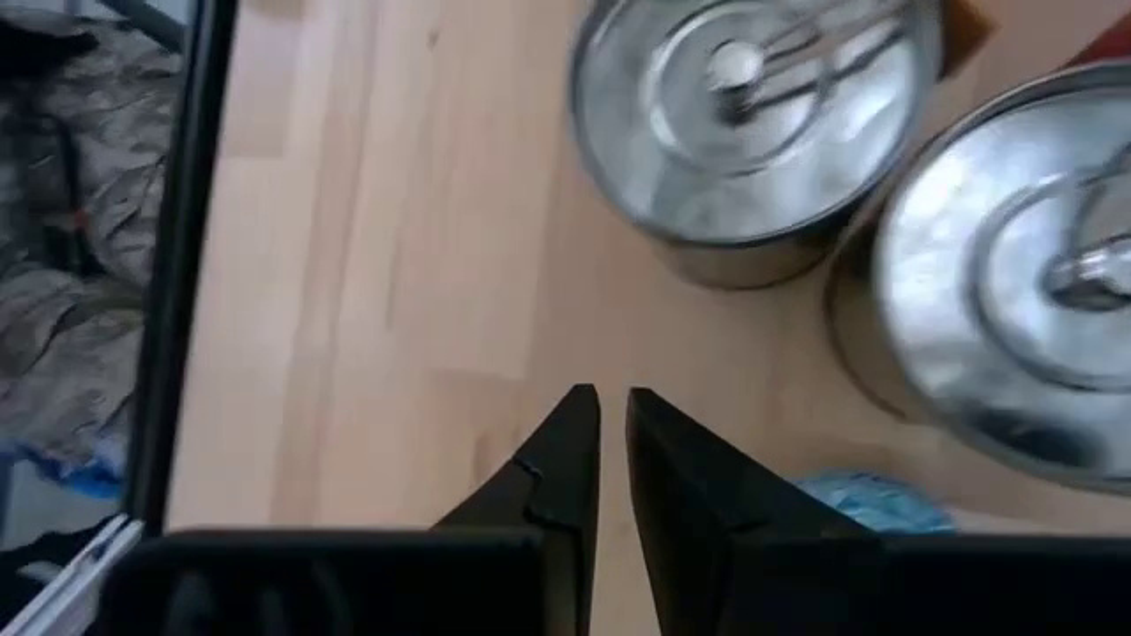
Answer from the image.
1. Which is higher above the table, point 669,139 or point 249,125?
It's point 669,139.
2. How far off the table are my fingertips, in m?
The drop is 0.102 m.
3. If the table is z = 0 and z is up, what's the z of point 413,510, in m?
Its height is 0.000 m.
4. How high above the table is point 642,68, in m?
Its height is 0.086 m.
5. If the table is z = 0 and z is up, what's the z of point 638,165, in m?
It's 0.086 m up.
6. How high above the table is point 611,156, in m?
It's 0.087 m up.
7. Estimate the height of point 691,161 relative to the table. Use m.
Its height is 0.085 m.
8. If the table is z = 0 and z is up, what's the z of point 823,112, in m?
Its height is 0.085 m.
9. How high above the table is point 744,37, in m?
It's 0.085 m up.
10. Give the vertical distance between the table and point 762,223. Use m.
Its height is 0.086 m.
